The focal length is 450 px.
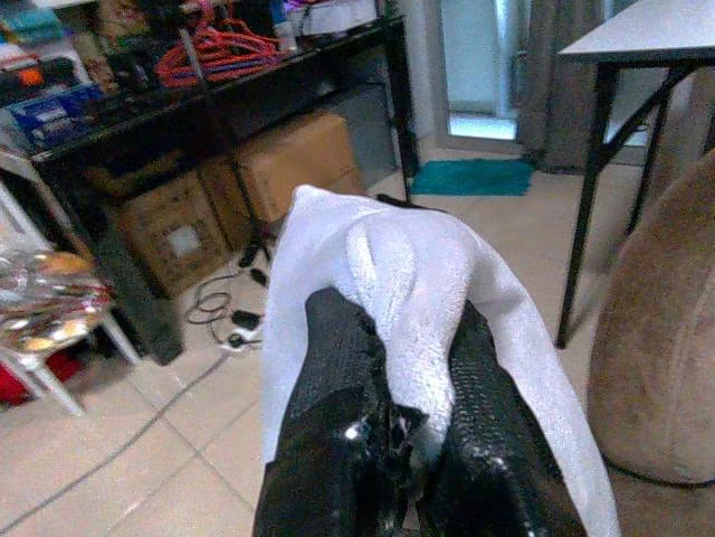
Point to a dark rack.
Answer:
[213,101]

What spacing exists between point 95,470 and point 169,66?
1026 mm

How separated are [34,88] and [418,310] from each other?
1639 millimetres

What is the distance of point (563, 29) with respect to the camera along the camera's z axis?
1425 millimetres

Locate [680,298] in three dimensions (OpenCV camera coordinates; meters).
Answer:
(0.298, 0.030, 0.419)

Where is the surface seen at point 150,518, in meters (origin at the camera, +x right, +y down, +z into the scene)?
(-0.449, 0.543, 0.973)

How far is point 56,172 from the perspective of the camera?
1024mm

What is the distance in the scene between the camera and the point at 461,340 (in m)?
0.069

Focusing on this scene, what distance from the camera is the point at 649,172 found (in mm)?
1245

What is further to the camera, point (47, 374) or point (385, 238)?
point (47, 374)

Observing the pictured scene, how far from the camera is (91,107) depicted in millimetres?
1252

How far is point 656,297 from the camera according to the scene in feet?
1.411

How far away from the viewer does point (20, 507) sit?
3.490ft

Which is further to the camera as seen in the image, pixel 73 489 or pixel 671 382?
pixel 73 489

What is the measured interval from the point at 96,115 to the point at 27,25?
0.421 metres

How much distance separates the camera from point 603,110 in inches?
31.03

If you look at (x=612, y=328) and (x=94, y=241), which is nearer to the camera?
(x=612, y=328)
